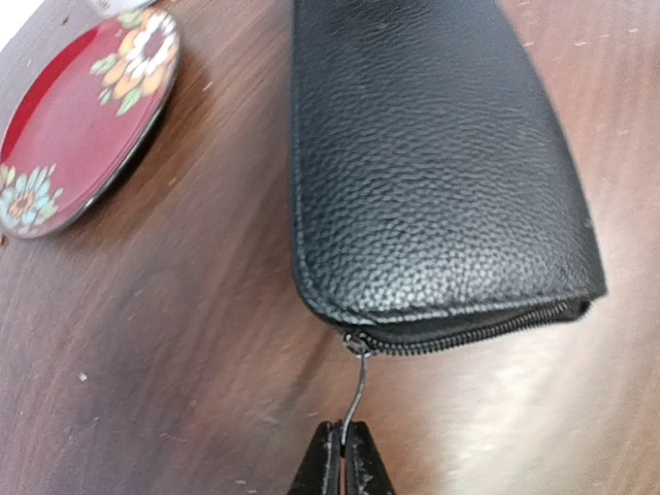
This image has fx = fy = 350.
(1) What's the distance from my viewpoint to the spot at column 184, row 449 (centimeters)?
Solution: 12.2 cm
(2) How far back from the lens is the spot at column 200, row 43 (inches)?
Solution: 6.5 in
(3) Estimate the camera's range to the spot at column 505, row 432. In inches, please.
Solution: 4.3 in
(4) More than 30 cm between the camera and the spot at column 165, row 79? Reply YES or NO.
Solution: NO
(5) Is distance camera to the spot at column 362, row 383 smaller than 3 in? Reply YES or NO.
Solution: NO
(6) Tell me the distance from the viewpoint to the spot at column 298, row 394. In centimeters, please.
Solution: 12.2 cm
